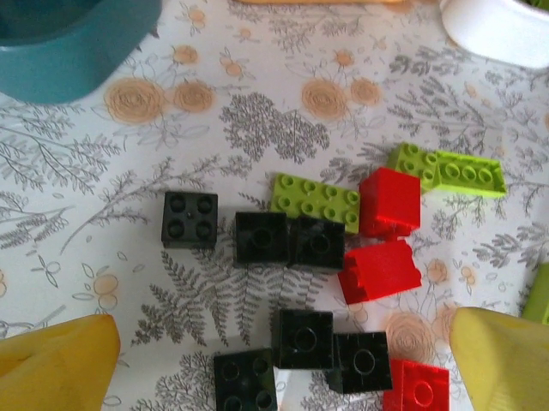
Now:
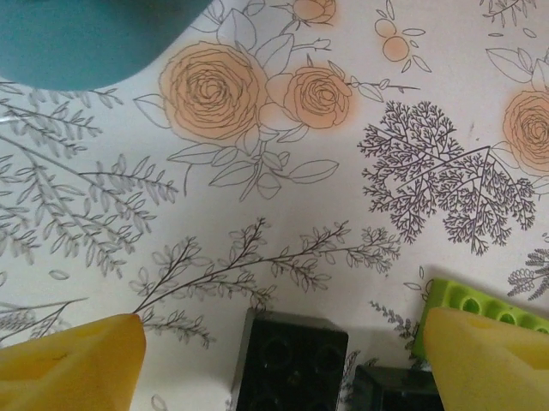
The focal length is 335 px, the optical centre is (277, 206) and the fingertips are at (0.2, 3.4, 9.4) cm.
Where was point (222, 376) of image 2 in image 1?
[155, 238]
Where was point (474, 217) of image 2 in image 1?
[293, 145]
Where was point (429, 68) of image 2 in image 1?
[254, 76]
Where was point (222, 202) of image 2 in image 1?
[146, 151]
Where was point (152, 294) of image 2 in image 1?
[111, 200]
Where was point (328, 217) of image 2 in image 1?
[207, 153]
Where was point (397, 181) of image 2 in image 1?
[244, 132]
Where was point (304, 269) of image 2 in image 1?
[196, 179]
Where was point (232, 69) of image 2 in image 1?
[143, 89]
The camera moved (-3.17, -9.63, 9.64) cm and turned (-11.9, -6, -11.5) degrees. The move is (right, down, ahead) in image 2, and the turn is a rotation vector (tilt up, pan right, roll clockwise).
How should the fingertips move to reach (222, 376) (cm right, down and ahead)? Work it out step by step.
Same point in image 1: (155, 238)
Lens distortion: small
Without the rotation = (155, 238) rotated by (11.9, 6, 11.5) degrees = (196, 148)
Shift in y = 148 - 376 = -228 px
Pixels from centre = 148 - 206 = -58 px
Depth = (focal length × move down - pixels from centre × move ahead) / shift = (335 × (-9.63) - (-58) × 9.64) / (-228) = (-3226.05 - (-559.12)) / (-228) = -2666.93 / (-228) = 11.7 cm
Right of the camera = (x - centre x) × depth / focal length = (222 - 277) × 11.7 / 335 = -1.9 cm
Down from the camera = (y - centre y) × depth / focal length = (376 - 206) × 11.7 / 335 = 5.9 cm
Offset = (right, down, depth) - fingertips = (-1.9, 5.9, 11.7) - (0.2, 3.4, 9.4) = (-2.1, 2.5, 2.3) cm
Would the fingertips close on that exact spot? no
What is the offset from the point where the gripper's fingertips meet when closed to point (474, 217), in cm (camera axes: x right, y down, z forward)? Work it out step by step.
Same point in image 1: (293, 145)
Lens distortion: small
Without the rotation = (293, 145) rotated by (11.9, 6, 11.5) degrees = (351, 77)
Shift in y = 77 - 217 = -140 px
Pixels from centre = 77 - 206 = -129 px
Depth = (focal length × move down - pixels from centre × move ahead) / shift = (335 × (-9.63) - (-129) × 9.64) / (-140) = (-3226.05 - (-1243.56)) / (-140) = -1982.49 / (-140) = 14.2 cm
Right of the camera ≈ 8.5 cm
Down from the camera ≈ 0.5 cm
Offset = (right, down, depth) - fingertips = (8.5, 0.5, 14.2) - (0.2, 3.4, 9.4) = (8.3, -2.9, 4.8) cm
Would the fingertips close on that exact spot? no
